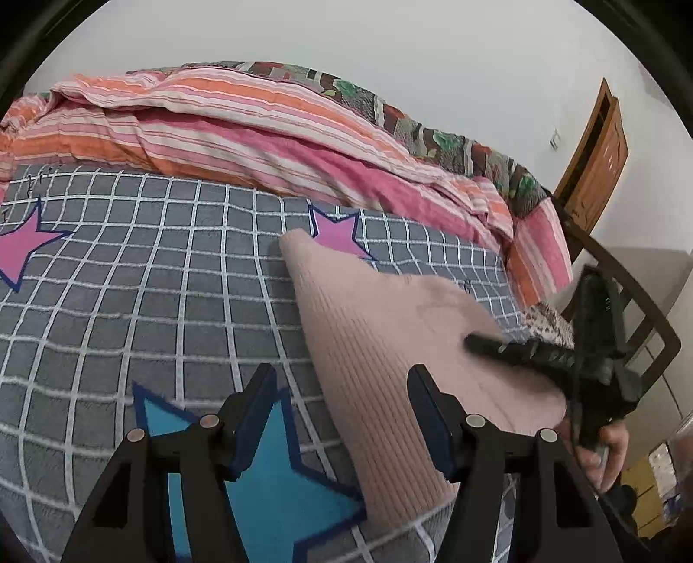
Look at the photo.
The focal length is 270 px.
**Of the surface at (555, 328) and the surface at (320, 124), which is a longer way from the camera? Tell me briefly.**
The surface at (555, 328) is the farther one.

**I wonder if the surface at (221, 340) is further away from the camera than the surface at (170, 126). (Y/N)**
N

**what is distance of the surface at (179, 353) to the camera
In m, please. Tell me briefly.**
Approximately 0.168 m.

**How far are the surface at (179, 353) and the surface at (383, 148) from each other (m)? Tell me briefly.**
~0.446 m

